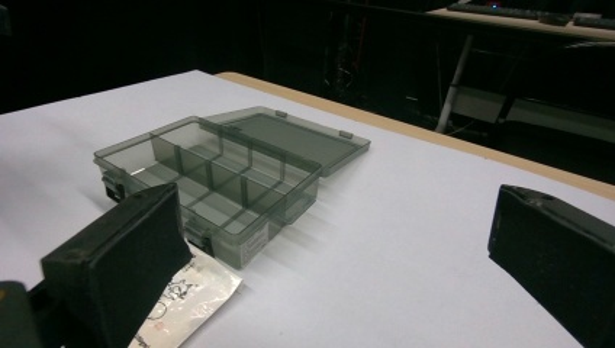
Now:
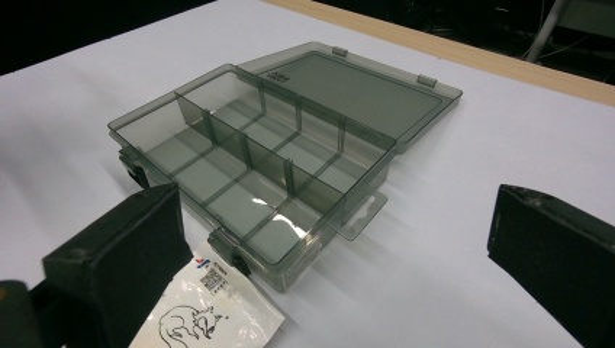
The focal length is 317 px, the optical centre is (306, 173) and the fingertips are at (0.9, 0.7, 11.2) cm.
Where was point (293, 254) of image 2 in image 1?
[250, 229]
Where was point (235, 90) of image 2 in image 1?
[197, 138]
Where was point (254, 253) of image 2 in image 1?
[219, 230]
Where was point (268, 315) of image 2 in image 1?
[229, 280]
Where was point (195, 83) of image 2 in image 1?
[167, 128]
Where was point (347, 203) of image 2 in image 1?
[287, 202]
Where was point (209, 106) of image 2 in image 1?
[180, 144]
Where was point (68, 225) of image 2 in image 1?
[45, 239]
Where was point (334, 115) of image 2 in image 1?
[277, 150]
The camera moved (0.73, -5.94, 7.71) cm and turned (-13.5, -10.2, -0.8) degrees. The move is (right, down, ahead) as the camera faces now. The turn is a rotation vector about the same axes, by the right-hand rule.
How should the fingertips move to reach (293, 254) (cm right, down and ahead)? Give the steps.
Same point in image 1: (250, 229)
Lens distortion: small
Corrected for the turn = (250, 229) rotated by (13.5, 10.2, 0.8) degrees = (307, 153)
Parallax in y = 153 - 254 = -101 px
Pixels from centre = 153 - 173 = -20 px
Depth = (focal length * move down - pixels from centre * move ahead) / parallax = (317 * (-5.94) - (-20) * 7.71) / (-101) = (-1882.98 - (-154.2)) / (-101) = -1728.78 / (-101) = 17.1 cm
Right of the camera = (x - centre x) * depth / focal length = (293 - 306) * 17.1 / 317 = -0.7 cm
Down from the camera = (y - centre y) * depth / focal length = (254 - 173) * 17.1 / 317 = 4.4 cm
From the fingertips = (right, down, depth) - fingertips = (-0.7, 4.4, 17.1) - (0.9, 0.7, 11.2) = (-1.6, 3.7, 5.9) cm
Is that point where the fingertips would close? no
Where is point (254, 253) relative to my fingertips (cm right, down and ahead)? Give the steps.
Same point in image 1: (219, 230)
Lens distortion: small
Corrected for the turn = (219, 230) rotated by (13.5, 10.2, 0.8) degrees = (278, 153)
Parallax in y = 153 - 253 = -100 px
Pixels from centre = 153 - 173 = -20 px
Depth = (focal length * move down - pixels from centre * move ahead) / parallax = (317 * (-5.94) - (-20) * 7.71) / (-100) = (-1882.98 - (-154.2)) / (-100) = -1728.78 / (-100) = 17.3 cm
Right of the camera = (x - centre x) * depth / focal length = (254 - 306) * 17.3 / 317 = -2.8 cm
Down from the camera = (y - centre y) * depth / focal length = (253 - 173) * 17.3 / 317 = 4.4 cm
From the fingertips = (right, down, depth) - fingertips = (-2.8, 4.4, 17.3) - (0.9, 0.7, 11.2) = (-3.7, 3.7, 6.1) cm
Is that point where the fingertips would close? no
